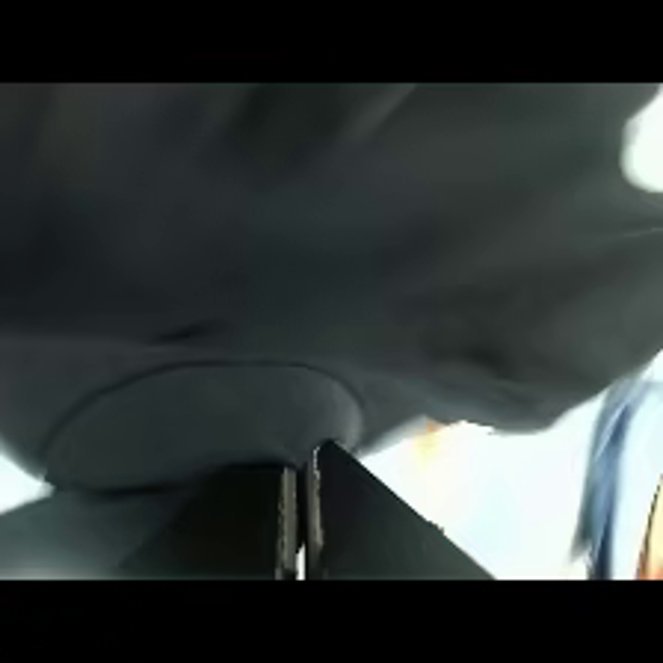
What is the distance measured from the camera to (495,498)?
0.552 metres

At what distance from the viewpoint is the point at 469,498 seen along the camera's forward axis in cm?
51.9

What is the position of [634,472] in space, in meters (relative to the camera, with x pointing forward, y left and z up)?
(0.725, -0.332, -0.132)

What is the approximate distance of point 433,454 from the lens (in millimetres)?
465

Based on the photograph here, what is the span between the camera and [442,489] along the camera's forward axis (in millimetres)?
486

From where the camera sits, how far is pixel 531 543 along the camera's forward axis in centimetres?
62.6

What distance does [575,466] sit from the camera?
67.1 centimetres

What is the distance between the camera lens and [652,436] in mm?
743

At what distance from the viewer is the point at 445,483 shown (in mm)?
487

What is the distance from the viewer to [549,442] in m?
0.606
